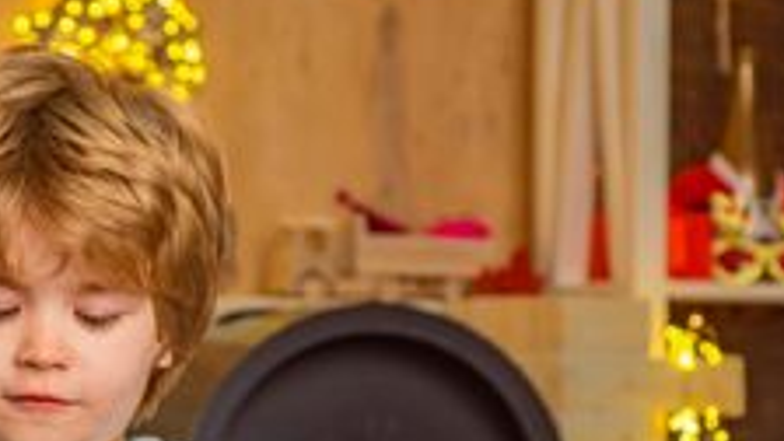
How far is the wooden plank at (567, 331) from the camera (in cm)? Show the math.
Endpoints: (453, 314), (659, 304)
Physical size: about 26.2 cm
Size in the image = sqrt((659 - 453)^2 + (314 - 304)^2) = 206 px
Focal length: about 3110 px
Depth = focal length * physical size / size in the image = 3110 * 26.2 / 206 = 395.5 cm
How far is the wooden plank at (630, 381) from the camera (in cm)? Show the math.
Endpoints: (528, 380), (745, 381)
Physical size: about 27.7 cm
Size in the image = sqrt((745 - 528)^2 + (381 - 380)^2) = 217 px
Depth = focal length * physical size / size in the image = 3110 * 27.7 / 217 = 397.0 cm
